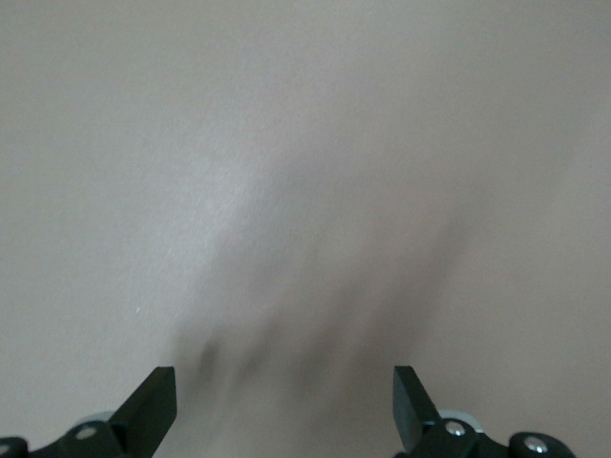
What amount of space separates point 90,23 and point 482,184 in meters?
0.223

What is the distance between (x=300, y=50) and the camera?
0.197 meters

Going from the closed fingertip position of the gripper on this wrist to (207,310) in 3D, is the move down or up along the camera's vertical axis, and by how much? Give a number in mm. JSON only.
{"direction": "up", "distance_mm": 24}

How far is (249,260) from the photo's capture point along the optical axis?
0.618ft

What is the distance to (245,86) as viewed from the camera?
0.633ft

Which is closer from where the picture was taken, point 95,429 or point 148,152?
point 95,429

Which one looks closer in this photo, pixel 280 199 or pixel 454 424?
pixel 454 424

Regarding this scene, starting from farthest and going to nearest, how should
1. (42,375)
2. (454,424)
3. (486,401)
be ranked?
(486,401)
(42,375)
(454,424)

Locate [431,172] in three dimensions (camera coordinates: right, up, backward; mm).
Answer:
(67, 33, -202)

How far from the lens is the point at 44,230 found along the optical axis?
7.02 inches

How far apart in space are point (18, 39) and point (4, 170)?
65mm

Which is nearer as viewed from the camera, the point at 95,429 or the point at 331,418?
the point at 95,429

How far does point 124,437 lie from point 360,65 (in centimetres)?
19.6

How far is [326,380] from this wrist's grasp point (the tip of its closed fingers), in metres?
0.033

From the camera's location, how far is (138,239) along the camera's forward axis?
183 millimetres

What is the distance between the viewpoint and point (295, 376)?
18.7cm

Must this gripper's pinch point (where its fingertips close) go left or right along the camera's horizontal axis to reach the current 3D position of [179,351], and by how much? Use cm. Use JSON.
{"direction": "left", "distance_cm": 5.3}

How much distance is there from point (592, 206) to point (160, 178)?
23.9 centimetres

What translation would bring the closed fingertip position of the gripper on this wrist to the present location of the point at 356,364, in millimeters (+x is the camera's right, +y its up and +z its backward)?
(35, -5, -26)

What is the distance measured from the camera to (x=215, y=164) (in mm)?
189

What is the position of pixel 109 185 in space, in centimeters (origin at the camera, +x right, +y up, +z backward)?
(-9.9, 2.4, -18.3)

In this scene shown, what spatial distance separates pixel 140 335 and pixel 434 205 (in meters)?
0.166

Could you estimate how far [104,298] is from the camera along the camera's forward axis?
0.180m

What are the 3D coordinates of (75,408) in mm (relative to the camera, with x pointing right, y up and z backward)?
(-111, -84, -176)

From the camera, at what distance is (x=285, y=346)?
0.187m

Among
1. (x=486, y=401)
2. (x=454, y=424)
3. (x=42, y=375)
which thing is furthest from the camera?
(x=486, y=401)

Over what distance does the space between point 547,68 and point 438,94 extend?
0.228 feet
